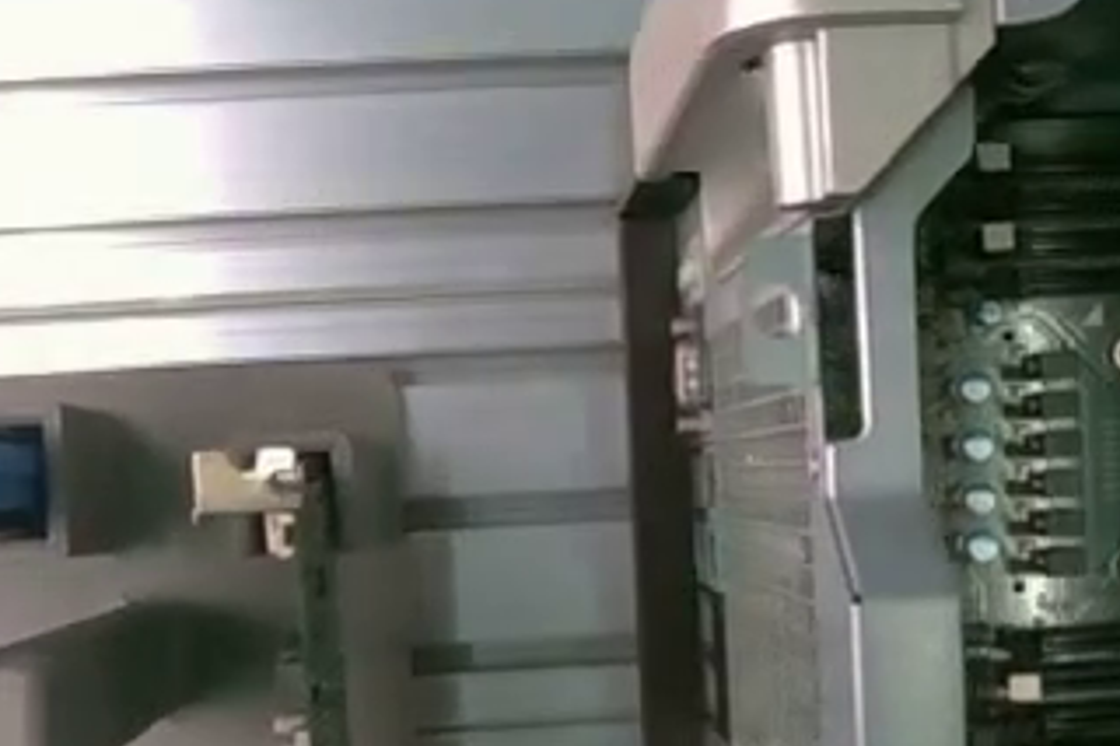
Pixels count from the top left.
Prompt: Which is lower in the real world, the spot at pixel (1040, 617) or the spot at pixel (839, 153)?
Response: The spot at pixel (1040, 617).

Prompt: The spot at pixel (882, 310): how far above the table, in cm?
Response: 15.2 centimetres.

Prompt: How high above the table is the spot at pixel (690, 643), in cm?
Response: 1.7 centimetres.

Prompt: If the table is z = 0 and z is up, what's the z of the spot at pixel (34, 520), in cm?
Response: 4.2 centimetres.

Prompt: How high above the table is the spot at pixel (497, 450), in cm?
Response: 0.0 centimetres.

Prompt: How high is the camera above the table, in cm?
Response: 37.9 centimetres.

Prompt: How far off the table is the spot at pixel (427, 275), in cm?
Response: 0.0 centimetres.

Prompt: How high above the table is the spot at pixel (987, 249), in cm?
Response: 3.0 centimetres.

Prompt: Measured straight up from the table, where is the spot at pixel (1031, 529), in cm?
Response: 1.7 centimetres.

